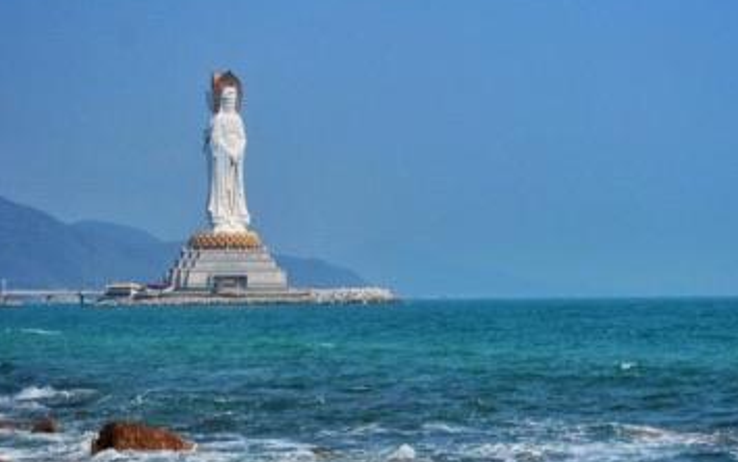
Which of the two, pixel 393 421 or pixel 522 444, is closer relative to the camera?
pixel 522 444

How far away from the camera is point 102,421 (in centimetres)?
3369

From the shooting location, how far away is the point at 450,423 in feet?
103

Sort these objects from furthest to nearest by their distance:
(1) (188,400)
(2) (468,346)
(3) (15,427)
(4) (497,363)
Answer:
(2) (468,346)
(4) (497,363)
(1) (188,400)
(3) (15,427)

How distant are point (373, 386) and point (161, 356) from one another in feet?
67.2

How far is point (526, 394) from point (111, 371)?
19117 millimetres

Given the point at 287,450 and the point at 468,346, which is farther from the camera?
the point at 468,346

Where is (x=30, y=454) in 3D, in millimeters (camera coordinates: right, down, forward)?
(-6252, 4128, 26518)

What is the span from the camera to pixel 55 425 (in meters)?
31.5

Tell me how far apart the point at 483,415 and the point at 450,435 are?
4746mm

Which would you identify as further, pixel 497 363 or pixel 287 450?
pixel 497 363

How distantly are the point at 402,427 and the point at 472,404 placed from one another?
5.80 meters

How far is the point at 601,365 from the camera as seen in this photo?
172 ft

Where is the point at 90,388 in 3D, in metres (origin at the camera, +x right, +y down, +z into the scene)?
(-8.60, 4.85, 44.31)

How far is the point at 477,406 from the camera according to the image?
35414 mm

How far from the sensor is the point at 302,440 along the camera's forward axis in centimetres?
2825

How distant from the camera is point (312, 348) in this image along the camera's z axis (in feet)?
219

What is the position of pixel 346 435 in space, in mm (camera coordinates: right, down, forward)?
(-462, 4168, 29010)

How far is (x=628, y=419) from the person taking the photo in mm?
31813

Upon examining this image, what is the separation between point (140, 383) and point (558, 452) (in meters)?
22.9

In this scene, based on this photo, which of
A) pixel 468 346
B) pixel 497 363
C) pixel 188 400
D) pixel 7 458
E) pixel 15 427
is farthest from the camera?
pixel 468 346

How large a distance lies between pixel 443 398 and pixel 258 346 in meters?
31.9

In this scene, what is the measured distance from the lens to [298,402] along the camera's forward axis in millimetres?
36838
